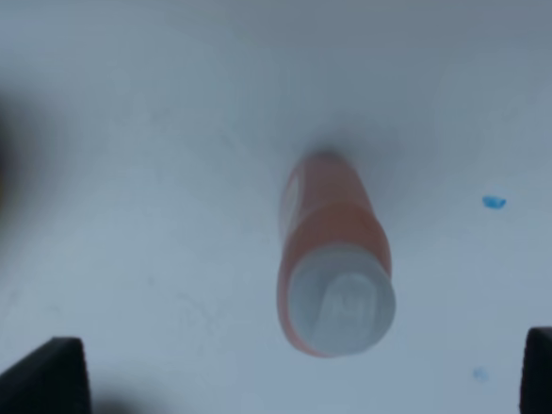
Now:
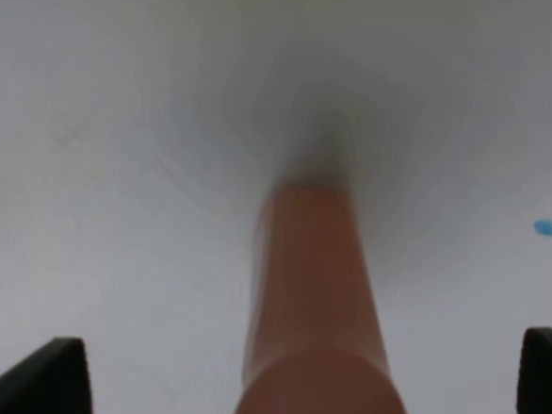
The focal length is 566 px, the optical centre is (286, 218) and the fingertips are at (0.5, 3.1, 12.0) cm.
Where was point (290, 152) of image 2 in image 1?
[314, 136]
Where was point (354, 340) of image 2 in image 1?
[359, 203]
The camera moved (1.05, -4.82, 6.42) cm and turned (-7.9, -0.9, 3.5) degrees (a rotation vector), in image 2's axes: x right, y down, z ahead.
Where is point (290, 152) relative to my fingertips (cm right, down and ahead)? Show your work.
Match in image 1: (314, 136)
Lens distortion: small
With the camera's turn undone = (314, 136) rotated by (7.9, 0.9, -3.5) degrees = (316, 52)
Disparity in y = 52 - 152 = -100 px
Pixels from centre = 52 - 218 = -166 px
Depth = (focal length * move down - pixels from centre * move ahead) / disparity = (566 * (-4.82) - (-166) * 6.42) / (-100) = (-2728.12 - (-1065.72)) / (-100) = -1662.4 / (-100) = 16.6 cm
Right of the camera = (x - centre x) * depth / focal length = (290 - 286) * 16.6 / 566 = 0.1 cm
Down from the camera = (y - centre y) * depth / focal length = (152 - 218) * 16.6 / 566 = -1.9 cm
From the fingertips = (right, down, depth) - fingertips = (0.1, -1.9, 16.6) - (0.5, 3.1, 12.0) = (-0.4, -5.0, 4.6) cm
Would the fingertips close on that exact spot? no
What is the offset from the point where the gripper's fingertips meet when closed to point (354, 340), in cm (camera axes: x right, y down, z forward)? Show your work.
Match in image 1: (359, 203)
Lens distortion: small
With the camera's turn undone = (359, 203) rotated by (7.9, 0.9, -3.5) degrees = (366, 119)
Disparity in y = 119 - 340 = -221 px
Pixels from centre = 119 - 218 = -99 px
Depth = (focal length * move down - pixels from centre * move ahead) / disparity = (566 * (-4.82) - (-99) * 6.42) / (-221) = (-2728.12 - (-635.58)) / (-221) = -2092.54 / (-221) = 9.5 cm
Right of the camera = (x - centre x) * depth / focal length = (354 - 286) * 9.5 / 566 = 1.1 cm
Down from the camera = (y - centre y) * depth / focal length = (340 - 218) * 9.5 / 566 = 2.0 cm
From the fingertips = (right, down, depth) - fingertips = (1.1, 2.0, 9.5) - (0.5, 3.1, 12.0) = (0.6, -1.1, -2.5) cm
Would the fingertips close on that exact spot? no
